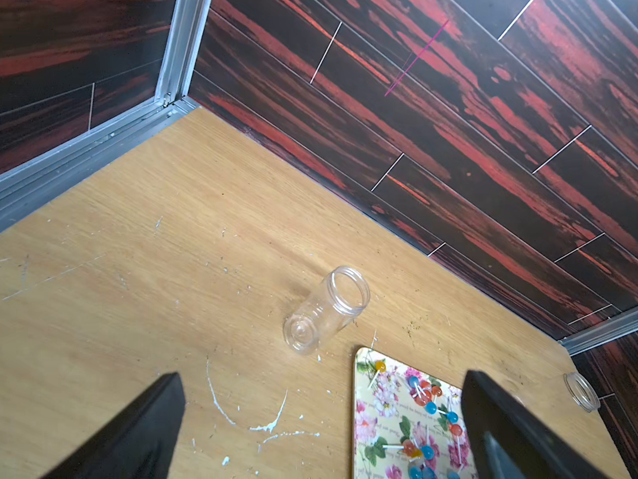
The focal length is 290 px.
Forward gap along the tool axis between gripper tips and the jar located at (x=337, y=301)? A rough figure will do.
Approximately 17 cm
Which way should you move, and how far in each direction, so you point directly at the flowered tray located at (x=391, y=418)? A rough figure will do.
Right 10 cm, down 29 cm
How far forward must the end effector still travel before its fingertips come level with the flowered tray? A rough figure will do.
Approximately 17 cm
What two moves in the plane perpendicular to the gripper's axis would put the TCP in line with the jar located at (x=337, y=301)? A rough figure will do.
Right 2 cm, down 12 cm
